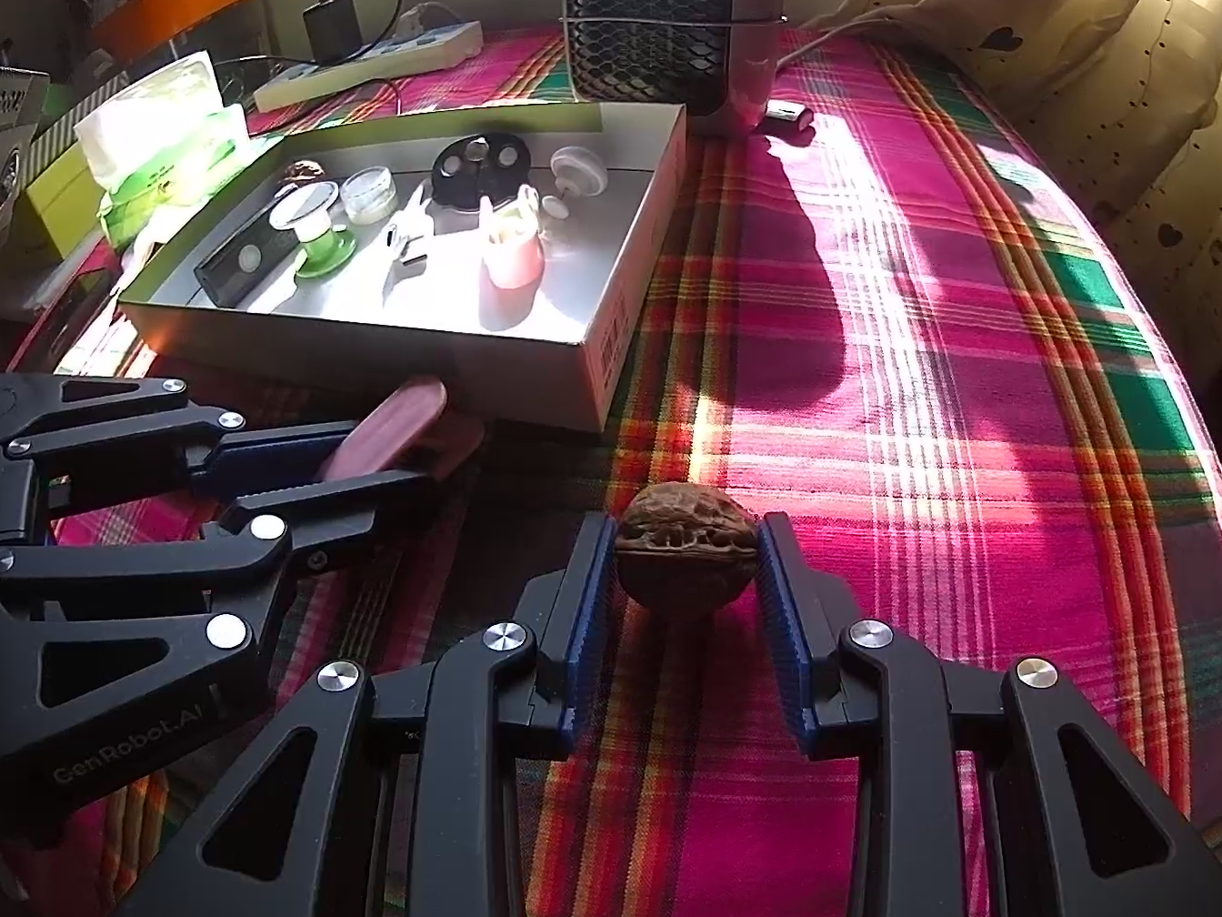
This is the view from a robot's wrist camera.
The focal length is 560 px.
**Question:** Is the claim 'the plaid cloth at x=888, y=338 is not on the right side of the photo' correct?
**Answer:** No

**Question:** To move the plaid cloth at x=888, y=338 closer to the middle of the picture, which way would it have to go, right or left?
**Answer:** Left

